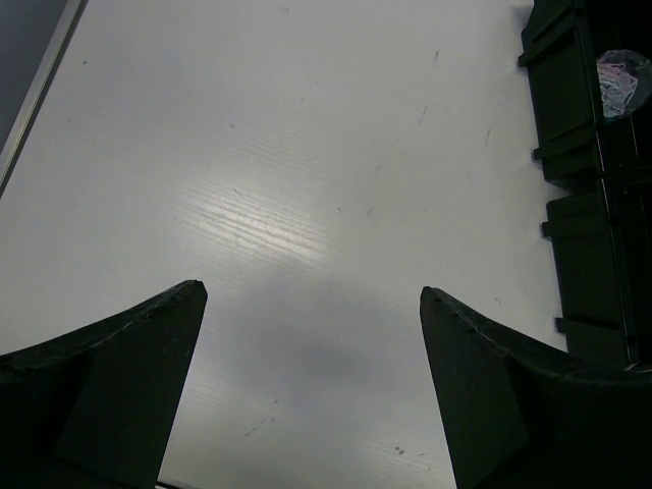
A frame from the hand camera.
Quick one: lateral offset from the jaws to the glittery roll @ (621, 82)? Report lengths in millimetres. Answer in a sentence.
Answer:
The side offset from the fingertips to the glittery roll @ (621, 82) works out to 255 mm to the right.
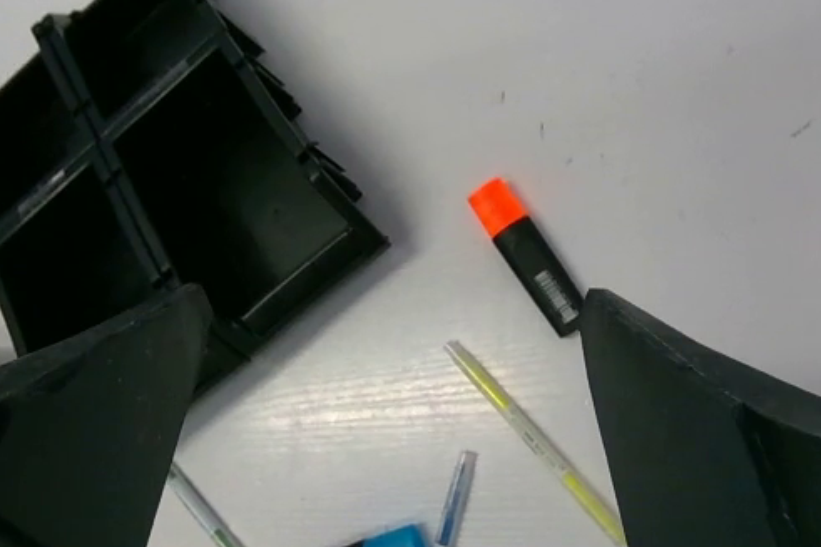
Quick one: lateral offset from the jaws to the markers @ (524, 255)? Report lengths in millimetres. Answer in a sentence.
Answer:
The side offset from the fingertips to the markers @ (524, 255) works out to 69 mm to the right.
